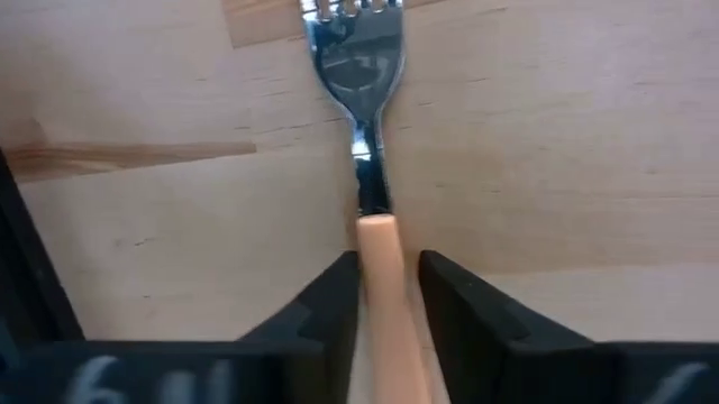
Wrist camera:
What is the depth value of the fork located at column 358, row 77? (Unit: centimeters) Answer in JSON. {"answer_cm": 9.2}
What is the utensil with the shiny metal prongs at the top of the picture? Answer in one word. Fork
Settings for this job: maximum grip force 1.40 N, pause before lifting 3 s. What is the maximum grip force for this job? The maximum grip force is 1.40 N.
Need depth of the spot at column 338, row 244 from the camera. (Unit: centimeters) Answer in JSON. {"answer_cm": 11.2}
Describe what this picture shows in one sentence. A metal fork with a pale orange handle lies on a light wooden surface, with its handle between two black gripper fingers.
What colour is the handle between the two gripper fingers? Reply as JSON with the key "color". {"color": "orange"}
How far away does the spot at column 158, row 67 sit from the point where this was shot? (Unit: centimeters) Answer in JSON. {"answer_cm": 10.2}
